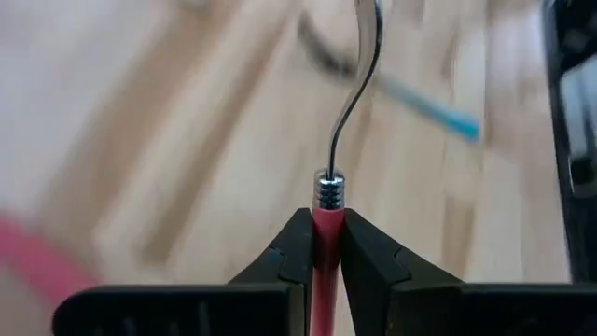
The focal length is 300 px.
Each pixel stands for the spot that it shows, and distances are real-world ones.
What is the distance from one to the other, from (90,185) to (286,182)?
0.123 metres

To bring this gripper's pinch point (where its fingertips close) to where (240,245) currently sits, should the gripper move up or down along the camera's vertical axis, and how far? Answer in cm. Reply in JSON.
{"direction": "down", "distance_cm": 2.9}

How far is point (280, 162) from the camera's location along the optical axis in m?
0.225

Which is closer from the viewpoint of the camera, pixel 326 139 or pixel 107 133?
pixel 107 133

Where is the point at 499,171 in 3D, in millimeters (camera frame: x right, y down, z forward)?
(196, 1, 295)

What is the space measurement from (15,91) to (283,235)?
21.5 centimetres

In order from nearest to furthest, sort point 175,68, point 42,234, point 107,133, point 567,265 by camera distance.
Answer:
point 42,234 → point 107,133 → point 175,68 → point 567,265

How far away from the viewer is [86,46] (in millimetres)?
213

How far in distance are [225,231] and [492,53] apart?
384 mm

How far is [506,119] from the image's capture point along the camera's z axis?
330 mm

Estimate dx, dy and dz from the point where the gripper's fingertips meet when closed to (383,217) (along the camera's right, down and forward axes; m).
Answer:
(0.055, 0.018, 0.125)

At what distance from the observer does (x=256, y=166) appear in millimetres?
218

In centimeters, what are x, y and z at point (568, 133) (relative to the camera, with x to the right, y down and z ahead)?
(31.8, -4.5, 35.5)

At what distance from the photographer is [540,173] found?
1.025 ft

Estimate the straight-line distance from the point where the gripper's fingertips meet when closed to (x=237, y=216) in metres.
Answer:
0.105

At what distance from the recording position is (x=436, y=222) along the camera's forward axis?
0.813 feet

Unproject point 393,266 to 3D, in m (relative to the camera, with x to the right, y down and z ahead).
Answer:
(0.020, 0.021, 0.065)

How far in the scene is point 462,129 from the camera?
0.301 metres

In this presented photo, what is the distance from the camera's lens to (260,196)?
0.692 ft

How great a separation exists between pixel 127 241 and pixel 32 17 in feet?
0.573

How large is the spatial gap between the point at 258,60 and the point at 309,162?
10.0cm

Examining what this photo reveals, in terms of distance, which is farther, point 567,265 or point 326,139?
point 567,265

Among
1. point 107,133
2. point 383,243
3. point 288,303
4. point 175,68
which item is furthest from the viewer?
point 175,68

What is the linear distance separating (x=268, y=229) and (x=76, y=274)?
10.8cm

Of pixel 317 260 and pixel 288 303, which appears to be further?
pixel 317 260

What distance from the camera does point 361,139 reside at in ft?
0.843

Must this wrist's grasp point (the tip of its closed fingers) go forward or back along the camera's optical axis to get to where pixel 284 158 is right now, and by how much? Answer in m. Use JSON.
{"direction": "forward", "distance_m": 0.118}
